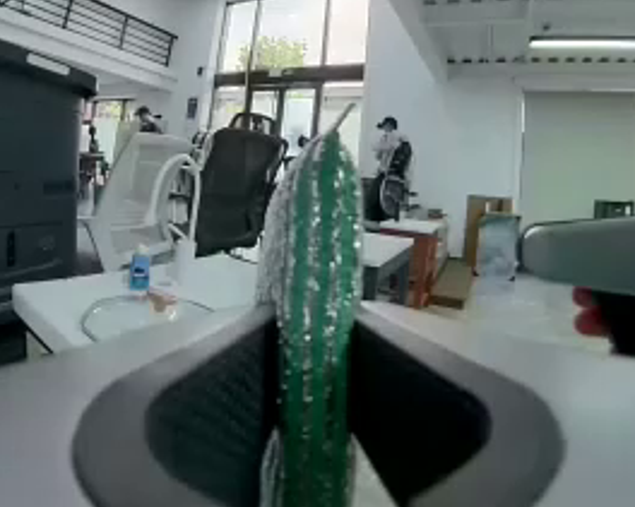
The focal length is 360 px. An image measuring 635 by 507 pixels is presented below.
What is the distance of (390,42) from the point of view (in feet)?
14.923

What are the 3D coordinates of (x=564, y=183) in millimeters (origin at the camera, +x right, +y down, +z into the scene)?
(3205, -715, 4212)

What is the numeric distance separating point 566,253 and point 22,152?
99.2cm

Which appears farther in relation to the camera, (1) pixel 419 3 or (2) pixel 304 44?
(2) pixel 304 44

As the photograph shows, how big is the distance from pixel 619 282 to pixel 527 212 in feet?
16.554

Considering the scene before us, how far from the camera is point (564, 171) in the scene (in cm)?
418.6

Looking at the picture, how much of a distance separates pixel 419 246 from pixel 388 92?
2998 millimetres

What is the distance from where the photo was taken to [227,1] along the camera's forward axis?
5627 mm

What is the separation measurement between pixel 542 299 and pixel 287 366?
431.5cm

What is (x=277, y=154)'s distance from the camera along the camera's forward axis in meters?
1.844

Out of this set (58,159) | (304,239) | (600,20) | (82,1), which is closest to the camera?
(304,239)

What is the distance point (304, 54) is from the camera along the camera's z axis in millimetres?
5234

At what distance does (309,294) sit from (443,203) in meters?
4.961

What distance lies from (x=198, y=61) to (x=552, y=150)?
19.990ft

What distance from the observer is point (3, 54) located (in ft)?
1.716

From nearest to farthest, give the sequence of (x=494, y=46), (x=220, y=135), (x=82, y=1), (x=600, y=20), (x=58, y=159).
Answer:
(x=58, y=159) < (x=220, y=135) < (x=600, y=20) < (x=494, y=46) < (x=82, y=1)

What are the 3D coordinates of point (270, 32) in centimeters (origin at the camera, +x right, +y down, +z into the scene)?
(-82.1, -377.3, 542.9)

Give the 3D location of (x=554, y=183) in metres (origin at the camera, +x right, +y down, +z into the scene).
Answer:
(3.086, -0.730, 4.257)

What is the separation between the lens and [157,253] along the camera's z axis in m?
1.380

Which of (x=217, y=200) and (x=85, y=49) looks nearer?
(x=217, y=200)

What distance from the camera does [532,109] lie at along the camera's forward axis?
4.186m

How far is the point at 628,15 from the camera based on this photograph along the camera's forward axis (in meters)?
2.208
